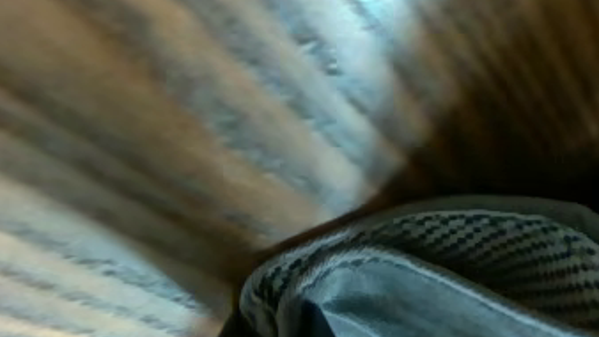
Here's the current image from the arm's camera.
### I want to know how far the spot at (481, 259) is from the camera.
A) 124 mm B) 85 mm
B

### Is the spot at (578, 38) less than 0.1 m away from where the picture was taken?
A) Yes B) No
A

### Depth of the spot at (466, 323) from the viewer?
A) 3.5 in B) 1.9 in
A

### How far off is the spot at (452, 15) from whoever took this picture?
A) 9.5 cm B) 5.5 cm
B

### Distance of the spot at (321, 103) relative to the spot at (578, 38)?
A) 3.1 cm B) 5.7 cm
A

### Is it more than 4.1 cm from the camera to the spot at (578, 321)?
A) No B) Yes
B

